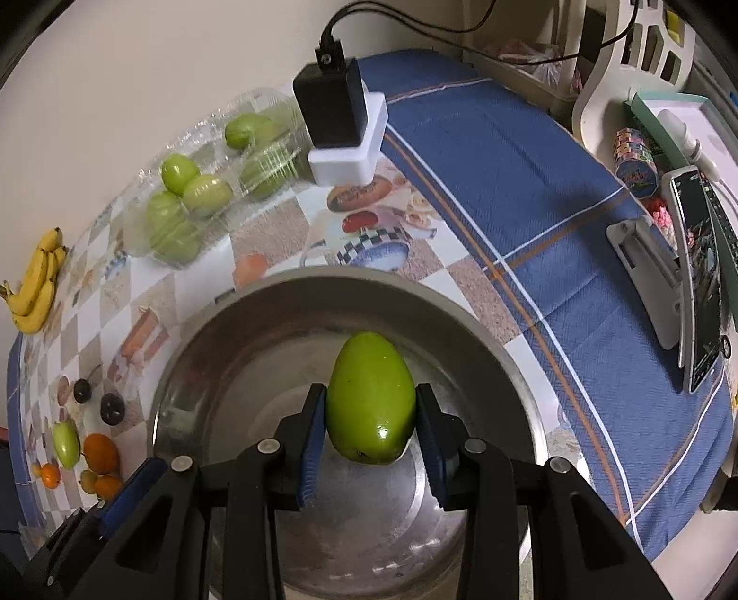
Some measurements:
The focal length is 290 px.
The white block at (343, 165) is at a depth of 20.5 centimeters.
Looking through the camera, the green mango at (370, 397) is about 9.9 centimeters away.
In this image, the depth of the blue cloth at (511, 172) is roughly 20.8 centimeters.
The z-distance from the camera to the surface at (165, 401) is 14.6 centimeters.
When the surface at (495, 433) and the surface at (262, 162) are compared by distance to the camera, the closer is the surface at (495, 433).
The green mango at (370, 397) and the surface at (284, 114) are 27.1 centimeters apart.
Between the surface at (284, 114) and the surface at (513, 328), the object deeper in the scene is the surface at (284, 114).
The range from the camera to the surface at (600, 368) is 14.1 centimeters.
